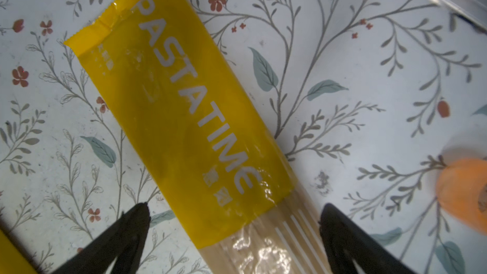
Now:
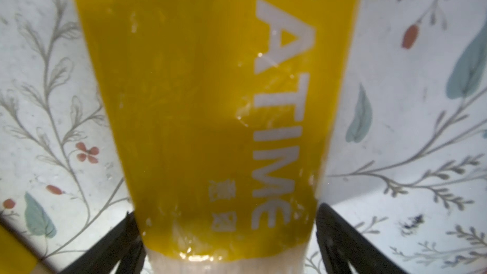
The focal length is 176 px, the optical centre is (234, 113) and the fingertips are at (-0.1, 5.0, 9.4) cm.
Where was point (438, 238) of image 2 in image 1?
[355, 186]
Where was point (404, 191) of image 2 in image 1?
[291, 158]
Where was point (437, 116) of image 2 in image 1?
[269, 103]
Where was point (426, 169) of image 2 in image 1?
[293, 136]
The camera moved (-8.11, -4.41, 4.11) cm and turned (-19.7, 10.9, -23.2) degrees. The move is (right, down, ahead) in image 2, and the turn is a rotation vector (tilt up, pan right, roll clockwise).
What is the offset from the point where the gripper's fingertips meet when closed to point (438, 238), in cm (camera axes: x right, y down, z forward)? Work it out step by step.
Same point in image 1: (355, 186)
Lens distortion: small
Without the rotation = (355, 186) rotated by (19.7, -10.9, 23.2) degrees = (283, 147)
Parallax in x = 283 - 438 = -155 px
Pixels from centre = 283 - 234 = 49 px
Depth = (focal length * move right - pixels from centre * move ahead) / parallax = (176 * (-8.11) - 49 * 4.11) / (-155) = (-1427.36 - 201.39) / (-155) = -1628.75 / (-155) = 10.5 cm
Right of the camera ~ 12.2 cm
Down from the camera ~ 7.0 cm
Offset = (right, down, depth) - fingertips = (12.2, 7.0, 10.5) - (-0.1, 5.0, 9.4) = (12.3, 2.0, 1.1) cm
Is that point where the fingertips would close? no
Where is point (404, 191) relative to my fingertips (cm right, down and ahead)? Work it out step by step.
Same point in image 1: (291, 158)
Lens distortion: small
Without the rotation = (291, 158) rotated by (19.7, -10.9, 23.2) degrees = (246, 108)
Parallax in x = 246 - 404 = -158 px
Pixels from centre = 246 - 234 = 12 px
Depth = (focal length * move right - pixels from centre * move ahead) / parallax = (176 * (-8.11) - 12 * 4.11) / (-158) = (-1427.36 - 49.32) / (-158) = -1476.68 / (-158) = 9.3 cm
Right of the camera ~ 9.0 cm
Down from the camera ~ 3.9 cm
Offset = (right, down, depth) - fingertips = (9.0, 3.9, 9.3) - (-0.1, 5.0, 9.4) = (9.1, -1.1, -0.1) cm
Is that point where the fingertips would close? no
